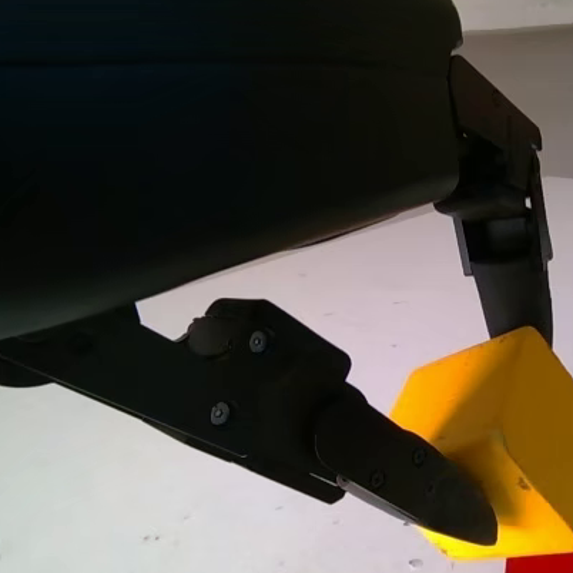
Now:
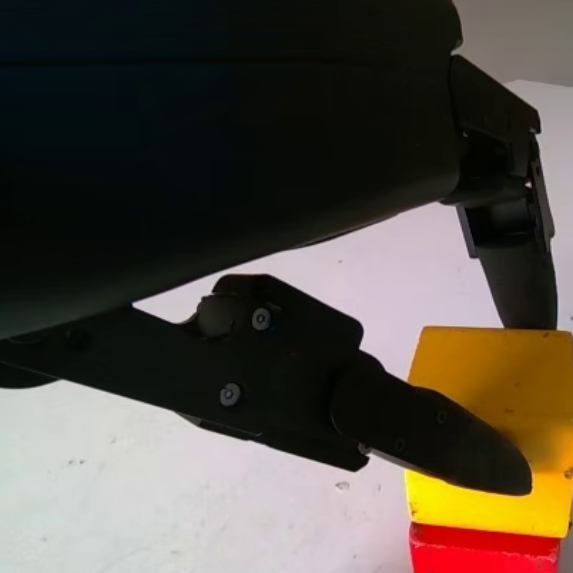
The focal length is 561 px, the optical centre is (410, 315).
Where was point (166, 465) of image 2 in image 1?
[238, 541]
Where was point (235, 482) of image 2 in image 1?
[309, 559]
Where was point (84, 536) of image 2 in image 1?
out of view
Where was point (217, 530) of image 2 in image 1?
out of view
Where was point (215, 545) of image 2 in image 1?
out of view
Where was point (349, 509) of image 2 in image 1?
out of view
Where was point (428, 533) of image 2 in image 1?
out of view
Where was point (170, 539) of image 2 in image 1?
out of view
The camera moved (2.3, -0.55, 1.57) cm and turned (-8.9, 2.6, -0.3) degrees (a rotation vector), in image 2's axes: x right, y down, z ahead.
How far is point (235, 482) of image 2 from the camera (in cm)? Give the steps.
In image 1: (309, 559)
Lens distortion: small
Corrected for the turn = (309, 559) rotated by (8.9, -2.6, 0.3) degrees = (287, 462)
Disparity in x = 287 - 235 = 52 px
Pixels from centre = 287 - 410 = -123 px
Depth = (focal length * move right - pixels from centre * move ahead) / disparity = (561 * 2.3 - (-123) * 1.57) / 52 = (1290.3 - (-193.11)) / 52 = 1483.41 / 52 = 28.5 cm
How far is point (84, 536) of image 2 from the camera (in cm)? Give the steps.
In image 1: out of view, so can't triangulate
Depth by eye ≈ 26.4 cm
